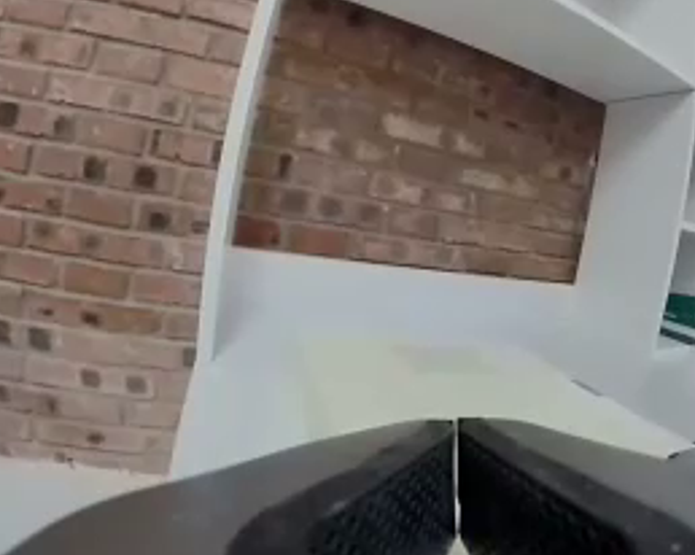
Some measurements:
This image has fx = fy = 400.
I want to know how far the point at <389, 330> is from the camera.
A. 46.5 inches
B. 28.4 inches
B
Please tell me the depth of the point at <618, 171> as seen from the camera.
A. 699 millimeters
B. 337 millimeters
A
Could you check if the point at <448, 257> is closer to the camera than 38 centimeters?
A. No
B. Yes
A
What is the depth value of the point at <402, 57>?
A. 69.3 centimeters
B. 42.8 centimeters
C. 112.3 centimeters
A
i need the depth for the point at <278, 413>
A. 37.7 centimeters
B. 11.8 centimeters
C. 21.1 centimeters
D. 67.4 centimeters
A
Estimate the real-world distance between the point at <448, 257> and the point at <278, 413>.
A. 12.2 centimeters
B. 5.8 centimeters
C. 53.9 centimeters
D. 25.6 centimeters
C
